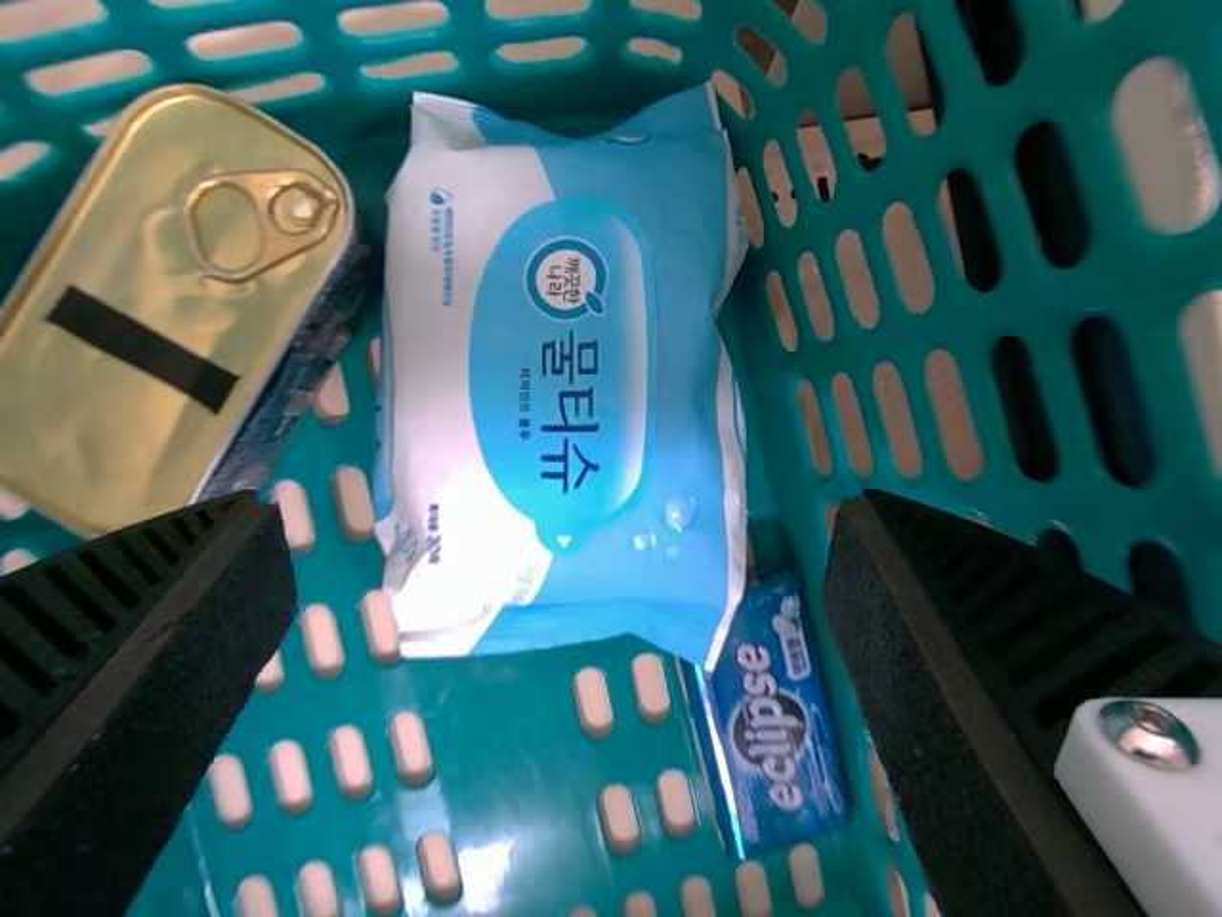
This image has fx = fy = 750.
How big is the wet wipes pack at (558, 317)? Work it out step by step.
Real size ~ 13.2 cm
Edge pixels: (557, 643), (560, 135)
Size in pixels = sqrt((560 - 557)**2 + (643 - 135)**2) = 508 px
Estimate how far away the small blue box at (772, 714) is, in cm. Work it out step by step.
Real size ~ 3.7 cm
Edge pixels: (697, 733), (825, 701)
Size in pixels = sqrt((825 - 697)**2 + (733 - 701)**2) = 132 px
Distance from the camera = focal length * real size / size in pixels = 750 * 3.7 / 132 = 21.0 cm
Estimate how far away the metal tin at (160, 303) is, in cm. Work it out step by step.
Real size ~ 9.6 cm
Edge pixels: (32, 504), (276, 124)
Size in pixels = sqrt((276 - 32)**2 + (504 - 124)**2) = 452 px
Distance from the camera = focal length * real size / size in pixels = 750 * 9.6 / 452 = 15.9 cm
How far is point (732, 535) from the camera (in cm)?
18.2
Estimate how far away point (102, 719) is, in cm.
7.1
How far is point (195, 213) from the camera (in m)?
0.161
